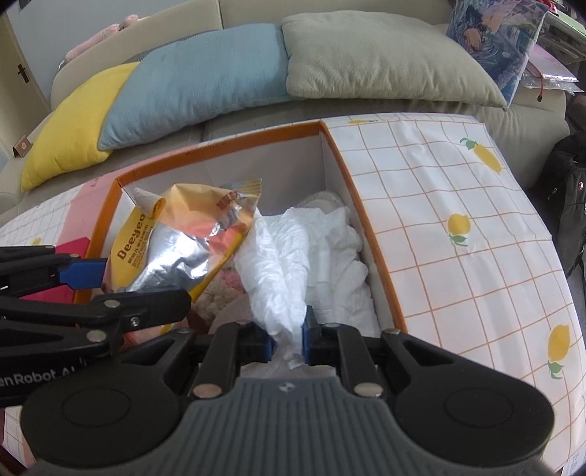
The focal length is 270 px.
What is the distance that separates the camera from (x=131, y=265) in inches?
5.21

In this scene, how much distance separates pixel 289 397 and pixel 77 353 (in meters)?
0.064

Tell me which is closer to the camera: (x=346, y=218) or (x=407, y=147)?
(x=346, y=218)

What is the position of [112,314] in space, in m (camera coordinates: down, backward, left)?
(0.025, -0.085, 0.067)

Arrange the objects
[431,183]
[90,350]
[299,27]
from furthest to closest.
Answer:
[299,27] > [431,183] > [90,350]

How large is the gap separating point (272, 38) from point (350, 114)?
26.0 cm

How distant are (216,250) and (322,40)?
47.9 centimetres

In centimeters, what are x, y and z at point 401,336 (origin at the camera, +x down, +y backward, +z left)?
(3.0, -8.5, -3.8)

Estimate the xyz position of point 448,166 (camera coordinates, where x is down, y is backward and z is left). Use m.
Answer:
(-0.115, -0.330, -0.223)

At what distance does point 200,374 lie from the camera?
0.062 meters

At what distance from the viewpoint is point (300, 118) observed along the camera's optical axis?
0.470 meters

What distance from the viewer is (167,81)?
43.8cm

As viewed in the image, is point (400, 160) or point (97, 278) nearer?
point (97, 278)

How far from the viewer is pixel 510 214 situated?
0.275m

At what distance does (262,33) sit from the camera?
0.484 metres

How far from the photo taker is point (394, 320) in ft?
0.410

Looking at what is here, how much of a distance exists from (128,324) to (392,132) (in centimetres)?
40.9

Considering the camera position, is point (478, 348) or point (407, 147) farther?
point (407, 147)

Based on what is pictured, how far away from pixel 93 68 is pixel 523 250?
61.81 inches

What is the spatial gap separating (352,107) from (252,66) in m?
0.199

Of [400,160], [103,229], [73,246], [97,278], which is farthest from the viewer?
[400,160]

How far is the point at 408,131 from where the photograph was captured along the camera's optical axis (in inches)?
14.52

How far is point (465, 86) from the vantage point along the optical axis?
0.370 meters
